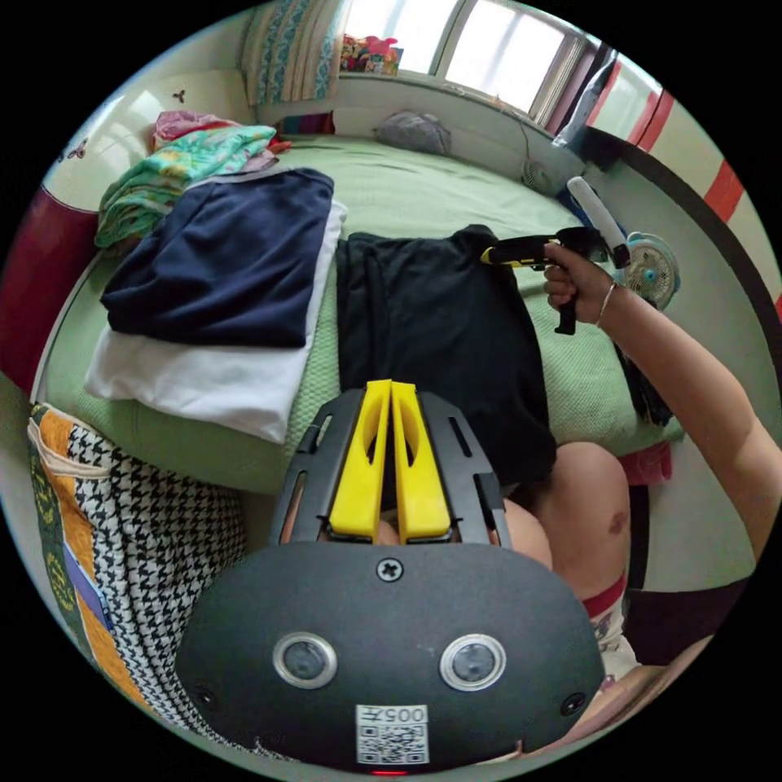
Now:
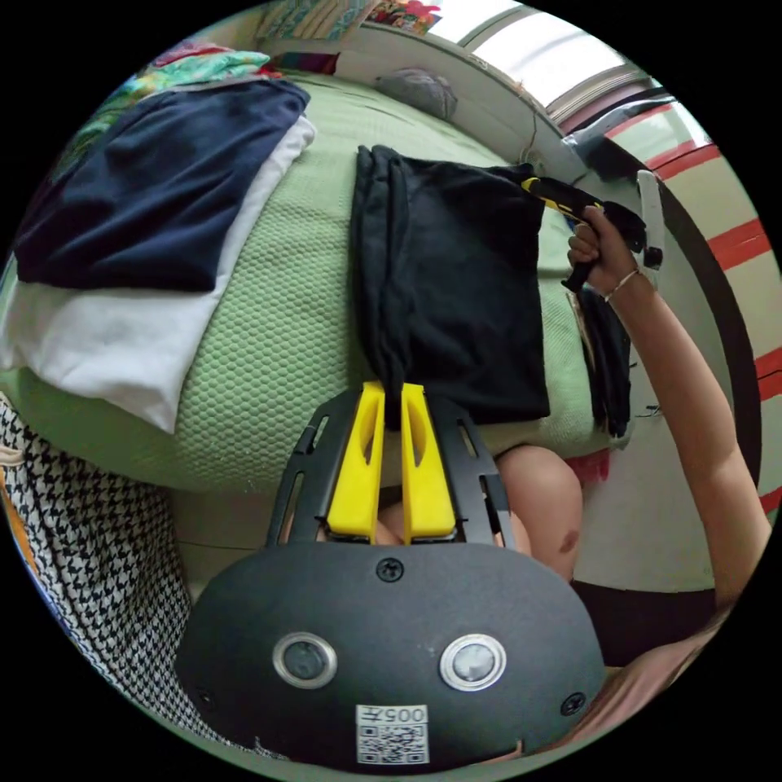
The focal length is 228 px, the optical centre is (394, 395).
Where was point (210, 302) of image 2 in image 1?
[304, 354]
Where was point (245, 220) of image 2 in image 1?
[316, 294]
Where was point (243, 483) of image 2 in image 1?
hidden
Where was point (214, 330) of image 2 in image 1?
[309, 373]
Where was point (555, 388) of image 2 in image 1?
[584, 389]
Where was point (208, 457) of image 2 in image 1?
hidden
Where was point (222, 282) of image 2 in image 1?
[310, 340]
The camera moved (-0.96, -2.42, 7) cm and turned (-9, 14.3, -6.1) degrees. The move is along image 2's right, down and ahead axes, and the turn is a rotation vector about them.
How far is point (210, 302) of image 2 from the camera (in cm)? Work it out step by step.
Match in image 1: (304, 354)
Lens distortion: too large to triangulate
Depth ≈ 13.2 cm
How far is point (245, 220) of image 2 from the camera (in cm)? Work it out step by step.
Match in image 1: (316, 294)
Lens distortion: too large to triangulate
Depth ≈ 13.8 cm
